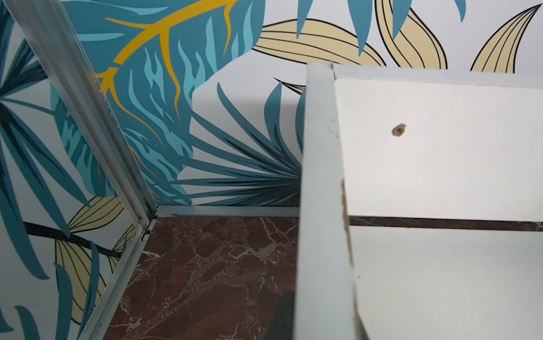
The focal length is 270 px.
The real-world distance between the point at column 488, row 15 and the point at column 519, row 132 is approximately 0.28 meters.
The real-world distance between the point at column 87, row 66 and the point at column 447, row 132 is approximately 0.43 meters.
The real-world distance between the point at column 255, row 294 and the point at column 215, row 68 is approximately 0.30 meters.
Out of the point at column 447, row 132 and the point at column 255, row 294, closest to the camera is the point at column 447, row 132.
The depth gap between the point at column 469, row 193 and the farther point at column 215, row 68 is 0.24 meters.
